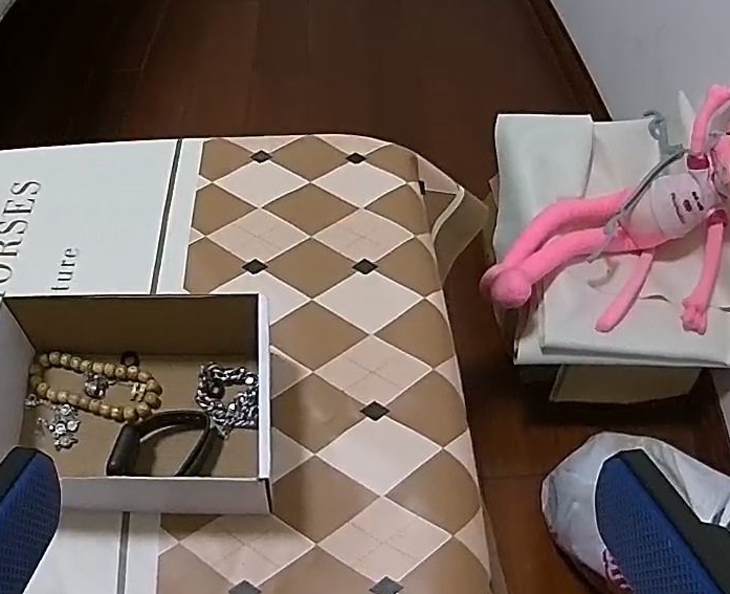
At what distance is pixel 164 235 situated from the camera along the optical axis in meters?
0.499

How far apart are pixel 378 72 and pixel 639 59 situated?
57.5 centimetres

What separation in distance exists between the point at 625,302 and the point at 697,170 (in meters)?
0.206

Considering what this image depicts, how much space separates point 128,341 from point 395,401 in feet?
0.609

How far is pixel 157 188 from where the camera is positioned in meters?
0.527

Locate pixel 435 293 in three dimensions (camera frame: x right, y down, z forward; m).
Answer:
(0.053, -0.002, 0.489)

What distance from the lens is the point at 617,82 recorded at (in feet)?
3.845

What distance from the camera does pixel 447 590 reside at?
0.356 metres

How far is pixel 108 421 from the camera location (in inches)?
15.88

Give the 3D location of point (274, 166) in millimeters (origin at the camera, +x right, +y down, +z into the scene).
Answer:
(-78, -114, 553)

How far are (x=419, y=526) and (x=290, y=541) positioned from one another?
0.079 metres

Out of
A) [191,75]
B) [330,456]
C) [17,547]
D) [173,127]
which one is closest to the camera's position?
[17,547]

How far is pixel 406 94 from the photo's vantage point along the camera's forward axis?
4.386 feet

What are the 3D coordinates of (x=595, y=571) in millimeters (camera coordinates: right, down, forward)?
(279, 329, 692)

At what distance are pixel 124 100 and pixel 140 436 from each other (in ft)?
3.544

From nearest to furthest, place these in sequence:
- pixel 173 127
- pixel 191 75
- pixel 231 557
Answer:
pixel 231 557 → pixel 173 127 → pixel 191 75

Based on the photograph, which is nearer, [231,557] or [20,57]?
[231,557]

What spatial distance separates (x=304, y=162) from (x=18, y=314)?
0.915 feet

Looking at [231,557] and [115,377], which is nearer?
[231,557]

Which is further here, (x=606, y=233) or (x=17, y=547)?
(x=606, y=233)

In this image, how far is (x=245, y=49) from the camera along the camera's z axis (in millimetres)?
1386

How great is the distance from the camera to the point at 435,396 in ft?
1.433

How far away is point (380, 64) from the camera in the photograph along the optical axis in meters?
1.393
